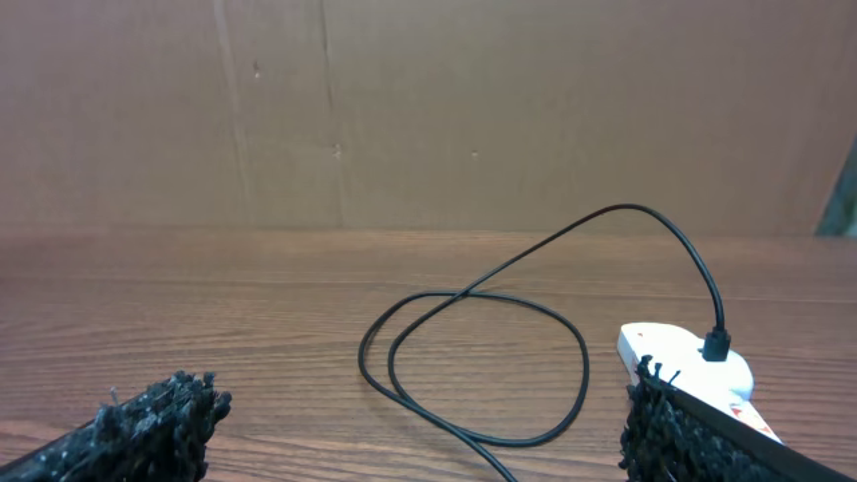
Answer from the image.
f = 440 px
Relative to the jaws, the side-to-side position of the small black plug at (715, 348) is 8 in to the right.
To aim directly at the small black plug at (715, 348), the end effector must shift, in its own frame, down.
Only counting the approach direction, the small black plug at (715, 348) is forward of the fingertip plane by 6 in.
